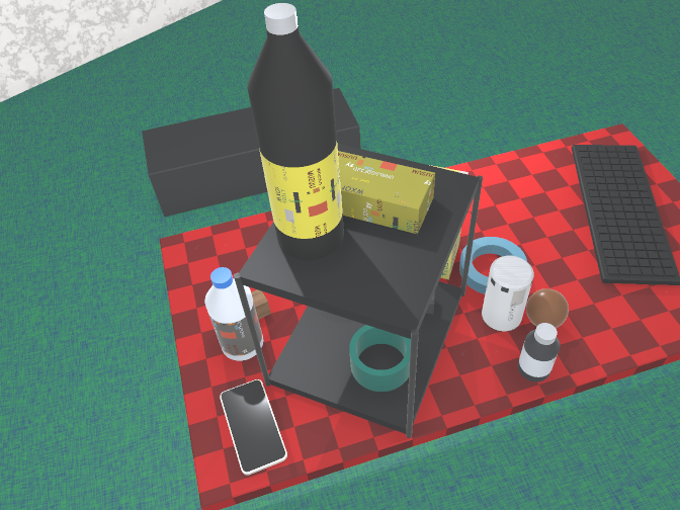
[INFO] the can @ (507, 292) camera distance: 37.7 in
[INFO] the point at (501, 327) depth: 40.4 in
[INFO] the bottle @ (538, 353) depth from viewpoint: 36.3 in
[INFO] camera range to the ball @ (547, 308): 39.0 in
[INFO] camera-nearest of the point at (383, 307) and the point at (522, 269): The point at (383, 307)
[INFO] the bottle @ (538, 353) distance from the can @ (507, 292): 4.0 in
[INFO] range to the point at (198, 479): 35.8 in
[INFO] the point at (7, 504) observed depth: 67.7 in
